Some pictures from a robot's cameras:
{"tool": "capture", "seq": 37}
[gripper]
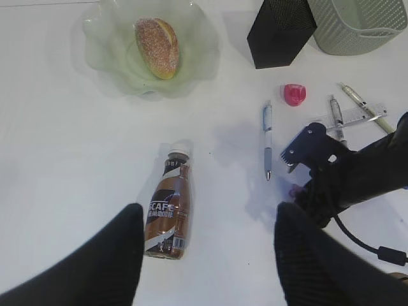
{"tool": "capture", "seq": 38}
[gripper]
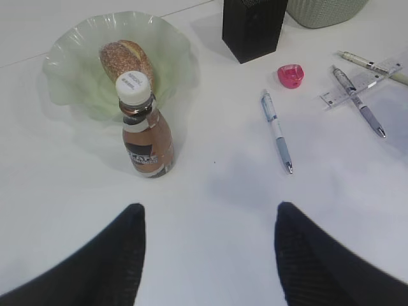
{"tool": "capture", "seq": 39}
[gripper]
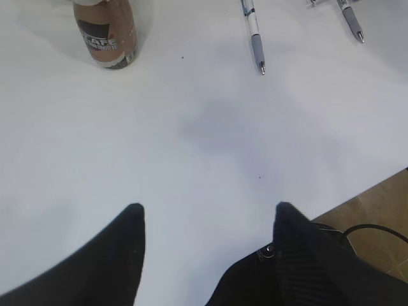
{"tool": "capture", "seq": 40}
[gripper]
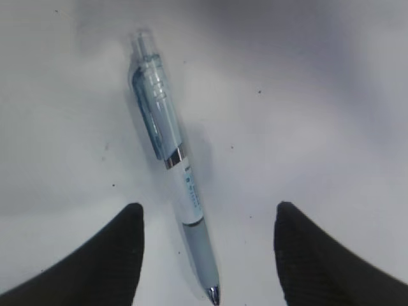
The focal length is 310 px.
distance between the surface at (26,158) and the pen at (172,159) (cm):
6.9
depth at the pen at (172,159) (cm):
14.7
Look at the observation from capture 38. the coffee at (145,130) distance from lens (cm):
34.0
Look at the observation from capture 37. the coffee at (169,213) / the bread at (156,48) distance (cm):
26.1
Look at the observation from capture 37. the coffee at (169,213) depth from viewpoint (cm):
41.8
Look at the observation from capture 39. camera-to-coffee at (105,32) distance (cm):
31.5
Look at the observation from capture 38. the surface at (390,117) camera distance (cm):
48.1
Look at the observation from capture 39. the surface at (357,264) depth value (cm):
7.8
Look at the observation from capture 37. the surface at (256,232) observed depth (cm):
48.9
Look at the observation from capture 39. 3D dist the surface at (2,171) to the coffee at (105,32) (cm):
18.5
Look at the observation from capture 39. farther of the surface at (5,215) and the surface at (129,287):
surface at (5,215)
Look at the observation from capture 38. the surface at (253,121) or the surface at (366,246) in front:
surface at (366,246)
